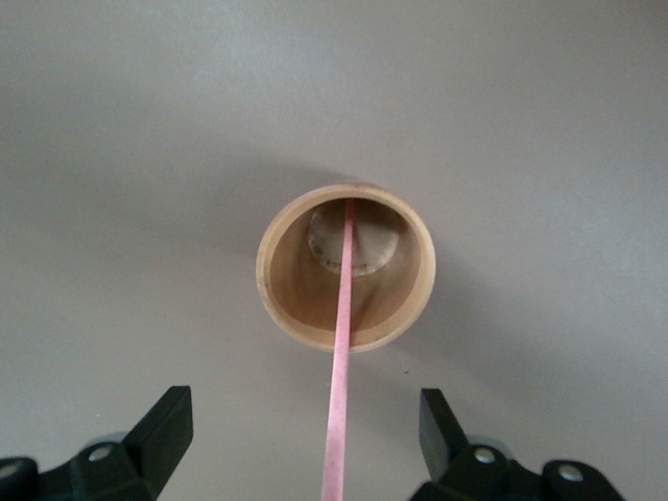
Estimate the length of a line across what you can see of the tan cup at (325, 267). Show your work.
Real size ≈ 8.2 cm
Endpoints: (256, 267), (434, 267)
Size in the image = 434 − 256 = 178 px
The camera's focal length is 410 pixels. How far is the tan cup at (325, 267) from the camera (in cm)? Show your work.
Depth = focal length × real size / size in the image = 410 × 8.2 / 178 = 18.9 cm
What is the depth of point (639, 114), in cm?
28.2
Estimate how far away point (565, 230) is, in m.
0.300
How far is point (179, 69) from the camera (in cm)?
29.5
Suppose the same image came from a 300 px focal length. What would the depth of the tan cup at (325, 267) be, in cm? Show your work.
Depth = focal length × real size / size in the image = 300 × 8.2 / 178 = 13.8 cm
